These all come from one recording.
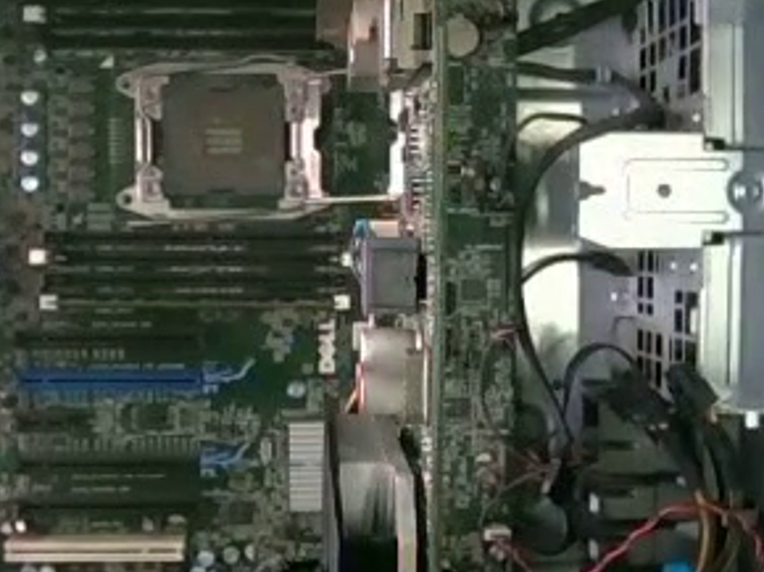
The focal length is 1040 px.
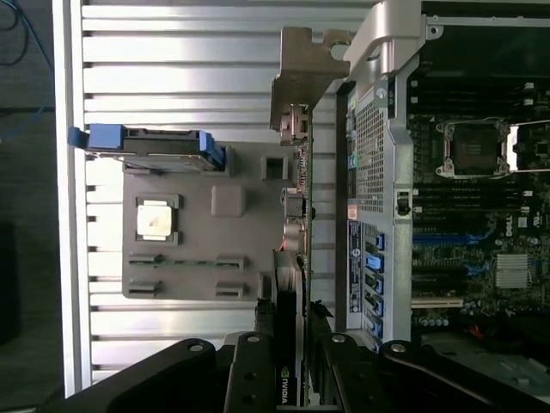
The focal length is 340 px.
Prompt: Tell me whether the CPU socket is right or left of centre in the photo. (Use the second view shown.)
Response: Right.

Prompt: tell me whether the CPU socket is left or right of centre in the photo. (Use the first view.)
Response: Left.

